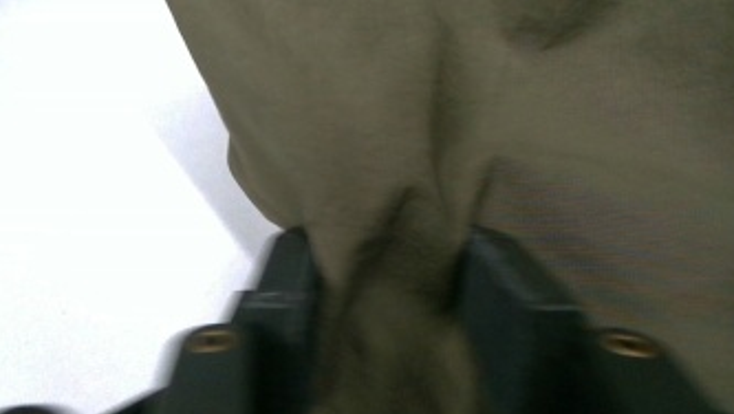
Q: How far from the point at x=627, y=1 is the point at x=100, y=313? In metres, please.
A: roughly 0.148 m
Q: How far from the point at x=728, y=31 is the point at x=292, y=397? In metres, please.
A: roughly 0.122 m
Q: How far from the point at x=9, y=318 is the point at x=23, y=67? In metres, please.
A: roughly 0.081 m
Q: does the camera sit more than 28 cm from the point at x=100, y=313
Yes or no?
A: no
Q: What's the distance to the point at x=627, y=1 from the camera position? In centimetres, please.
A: Somewhere near 11.8 cm.
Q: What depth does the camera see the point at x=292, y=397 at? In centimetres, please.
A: Estimated at 6.8 cm.
